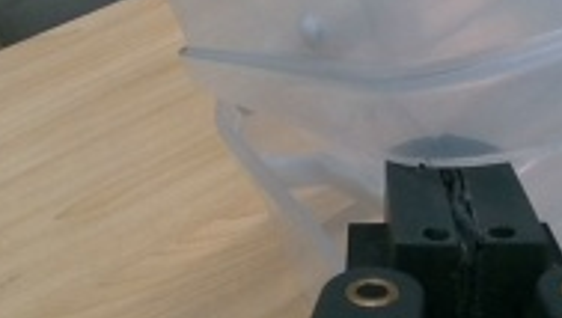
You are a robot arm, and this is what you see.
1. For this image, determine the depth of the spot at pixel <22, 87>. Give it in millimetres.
439 mm.
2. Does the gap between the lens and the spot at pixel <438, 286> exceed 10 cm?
No.
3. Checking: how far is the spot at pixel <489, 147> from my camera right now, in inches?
5 in.
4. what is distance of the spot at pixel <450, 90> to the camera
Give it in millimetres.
114 mm.
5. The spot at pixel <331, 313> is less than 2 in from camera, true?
No.
